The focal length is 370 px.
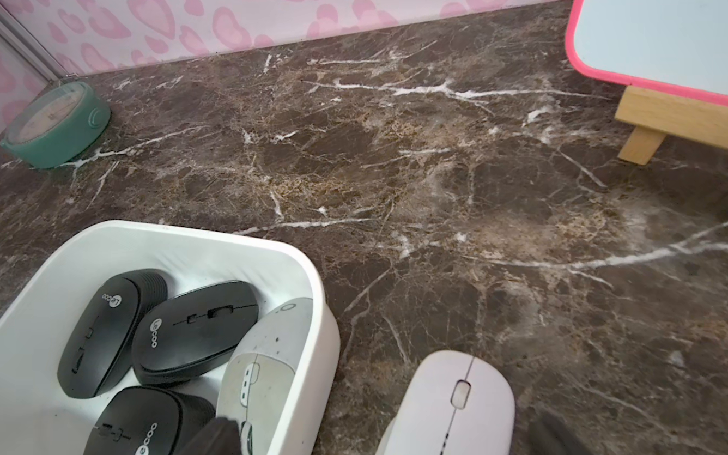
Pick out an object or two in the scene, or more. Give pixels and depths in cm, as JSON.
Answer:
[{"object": "slim mouse", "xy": [442, 444], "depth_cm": 17.9}]

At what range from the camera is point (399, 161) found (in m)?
0.334

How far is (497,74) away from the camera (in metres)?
0.357

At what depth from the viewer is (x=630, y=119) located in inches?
9.00

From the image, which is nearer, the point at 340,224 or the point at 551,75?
the point at 340,224

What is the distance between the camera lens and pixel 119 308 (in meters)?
0.289

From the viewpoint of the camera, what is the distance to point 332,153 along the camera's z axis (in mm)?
367

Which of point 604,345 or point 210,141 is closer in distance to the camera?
point 604,345

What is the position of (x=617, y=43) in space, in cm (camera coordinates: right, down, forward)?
(16.6, -11.2, 23.3)

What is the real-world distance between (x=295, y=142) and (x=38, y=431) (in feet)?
0.965

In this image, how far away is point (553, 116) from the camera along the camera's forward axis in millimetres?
308

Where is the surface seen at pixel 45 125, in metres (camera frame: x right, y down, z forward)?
(-0.427, -0.128, 0.509)

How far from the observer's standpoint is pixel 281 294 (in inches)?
11.09

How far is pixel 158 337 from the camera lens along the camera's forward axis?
0.860 feet

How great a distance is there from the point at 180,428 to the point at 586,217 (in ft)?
0.966

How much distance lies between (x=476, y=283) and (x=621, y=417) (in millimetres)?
103

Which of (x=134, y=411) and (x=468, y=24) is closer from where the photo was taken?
(x=134, y=411)

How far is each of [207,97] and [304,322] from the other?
0.384 metres
